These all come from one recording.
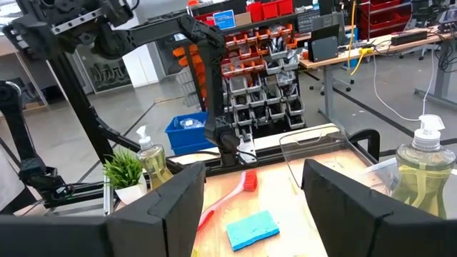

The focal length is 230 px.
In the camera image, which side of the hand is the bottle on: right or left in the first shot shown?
Right.
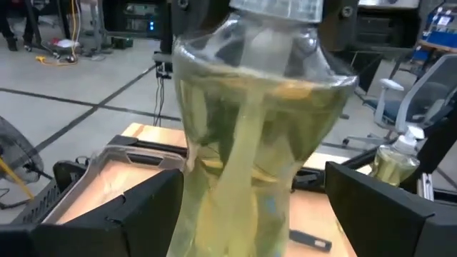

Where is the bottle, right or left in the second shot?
Right.
